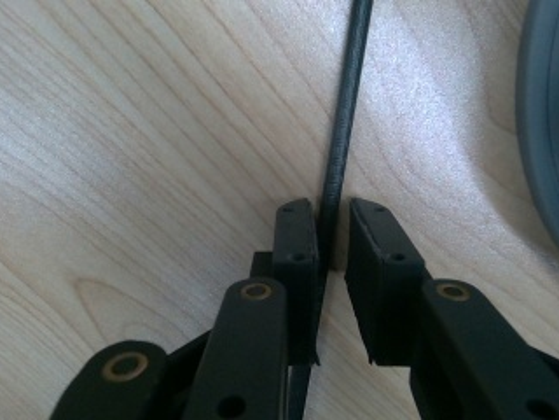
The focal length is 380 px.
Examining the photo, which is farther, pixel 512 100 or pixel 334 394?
pixel 334 394

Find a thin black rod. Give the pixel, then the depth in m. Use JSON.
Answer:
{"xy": [338, 167], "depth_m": 0.103}

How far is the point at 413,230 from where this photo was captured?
0.352ft

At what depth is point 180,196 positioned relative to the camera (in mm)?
108

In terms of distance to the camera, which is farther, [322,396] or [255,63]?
[322,396]

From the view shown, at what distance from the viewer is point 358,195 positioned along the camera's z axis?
106 millimetres

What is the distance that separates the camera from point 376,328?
0.244ft

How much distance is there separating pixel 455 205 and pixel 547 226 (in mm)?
27

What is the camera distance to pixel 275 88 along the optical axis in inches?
3.94

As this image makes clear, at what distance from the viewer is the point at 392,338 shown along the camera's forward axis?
0.247 feet

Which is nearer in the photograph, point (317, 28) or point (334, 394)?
point (317, 28)

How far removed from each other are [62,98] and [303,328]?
87 mm

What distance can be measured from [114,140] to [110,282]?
4.2 cm

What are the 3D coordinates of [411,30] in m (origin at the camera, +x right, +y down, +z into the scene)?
(0.034, -0.046, 0.095)

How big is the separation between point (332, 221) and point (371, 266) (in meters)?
0.028

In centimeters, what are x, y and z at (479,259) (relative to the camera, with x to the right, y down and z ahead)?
(5.9, 1.5, 10.9)

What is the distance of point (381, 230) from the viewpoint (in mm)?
78

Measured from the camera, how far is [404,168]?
0.103m
